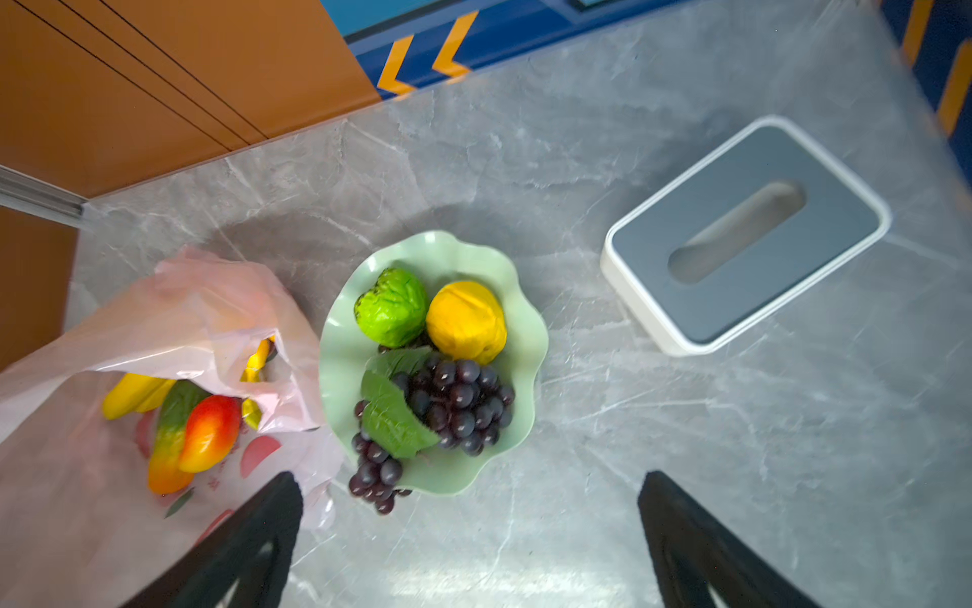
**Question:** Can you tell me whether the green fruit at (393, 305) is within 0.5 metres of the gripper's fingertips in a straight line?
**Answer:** Yes

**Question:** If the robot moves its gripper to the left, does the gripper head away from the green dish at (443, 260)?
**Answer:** No

